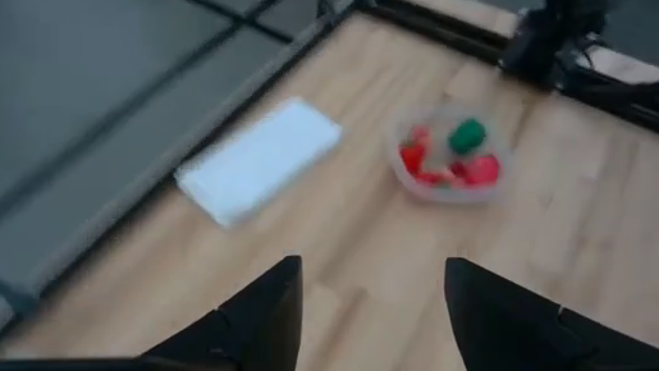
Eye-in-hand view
**Question:** Which object, pixel [422, 174] or pixel [99, 146], has more distance to the camera? Return JSON.
**Answer:** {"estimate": "pixel [99, 146]"}

**Question:** Has pixel [329, 173] got more than 28 centimeters of space between it and the camera? Return JSON.
**Answer:** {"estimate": true}

**Question:** farther from camera: pixel [291, 8] or pixel [285, 241]? Return JSON.
**Answer:** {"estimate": "pixel [291, 8]"}

**Question:** Give me the direct distance from pixel [422, 174] to pixel [329, 173]. Report lengths in cm. Return JSON.
**Answer:** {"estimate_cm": 13.5}

**Question:** For this image, determine the depth of pixel [282, 274]. Report lengths in cm. Return JSON.
**Answer:** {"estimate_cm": 9.3}

**Question:** Compute the norm of the vector from pixel [291, 8] to pixel [99, 146]. Report lengths in cm. Return JSON.
**Answer:** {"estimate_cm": 119.4}

